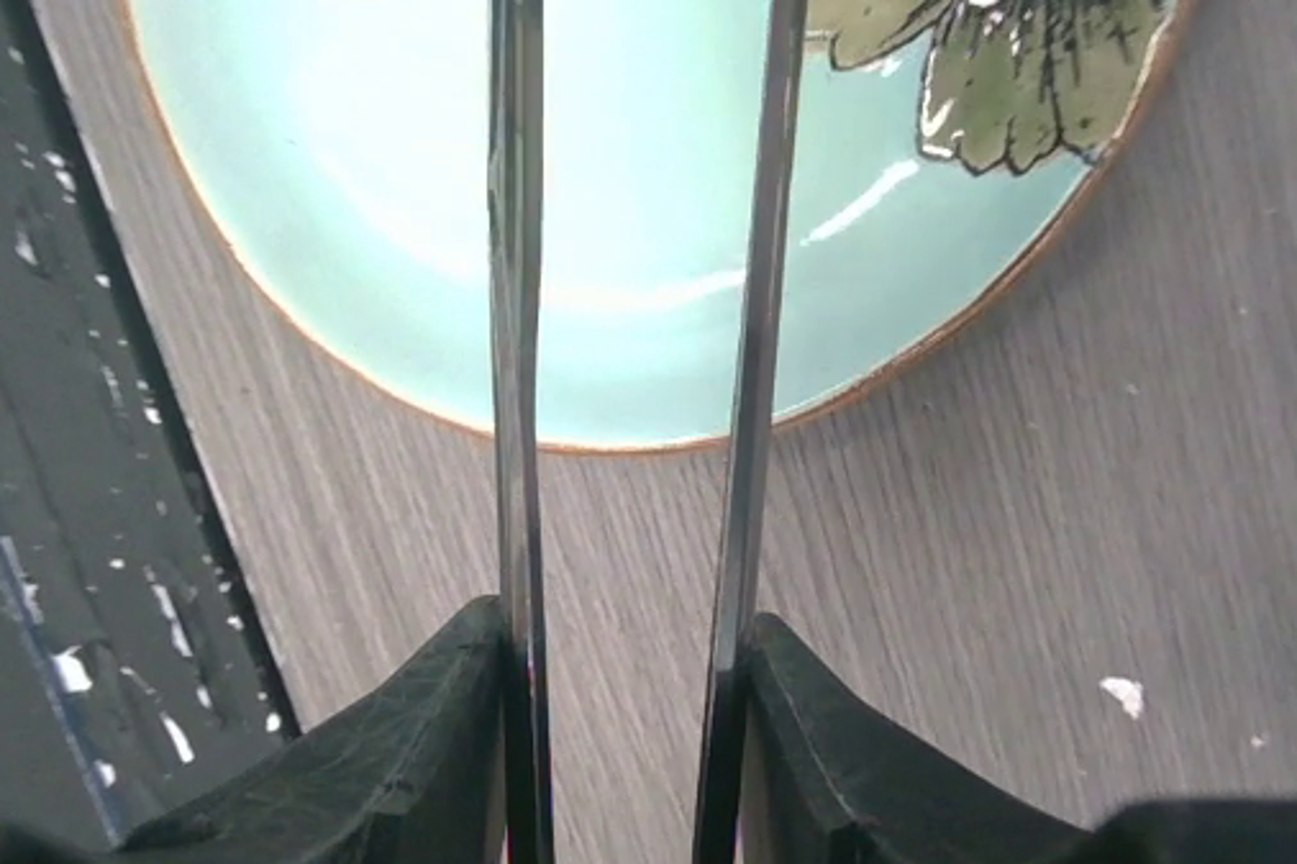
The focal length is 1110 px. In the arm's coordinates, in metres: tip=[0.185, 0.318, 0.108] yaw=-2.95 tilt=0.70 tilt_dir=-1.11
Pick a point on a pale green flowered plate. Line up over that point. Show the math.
Pale green flowered plate: at (998, 6)
Spot straight below the gripper: (722, 498)
Error right in the picture ≈ 0.050 m
Error up in the picture ≈ 0.093 m
Picture right, in the arm's axes = (cos(yaw), sin(yaw)) = (cos(-2.95), sin(-2.95)) = (-0.982, -0.190)
Picture up, in the arm's axes = (-sin(yaw), cos(yaw)) = (0.190, -0.982)
Move = error right · picture right + error up · picture up = 0.050 · (-0.982, -0.190) + 0.093 · (0.190, -0.982) = (-0.031, -0.101) m
Goal = tip + move = (0.185, 0.318) + (-0.031, -0.101) = (0.154, 0.217) m
Distance to move = √((-0.031)² + (-0.101)²) = 0.106 m
Lined up before the move (within 0.02 m)? 0.106 ≥ 0.02, so no
